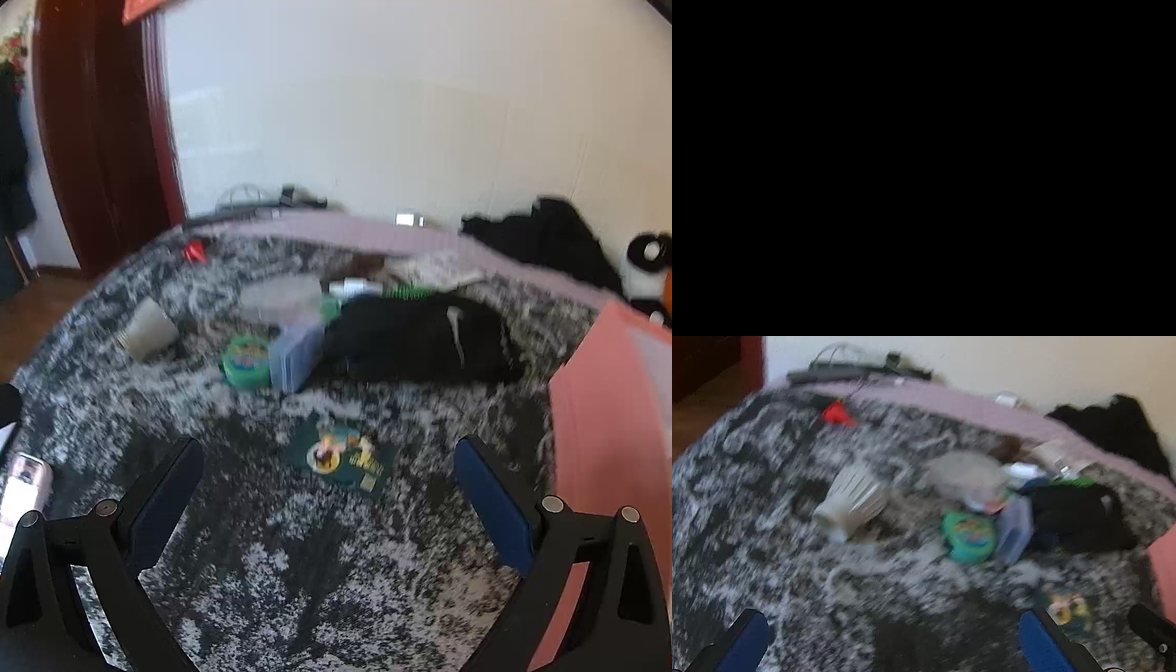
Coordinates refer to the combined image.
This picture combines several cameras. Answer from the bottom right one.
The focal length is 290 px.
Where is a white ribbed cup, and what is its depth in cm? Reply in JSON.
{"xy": [851, 497], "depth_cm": 26.8}
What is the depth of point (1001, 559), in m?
0.308
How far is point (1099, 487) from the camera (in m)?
0.336
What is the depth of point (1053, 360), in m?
0.556
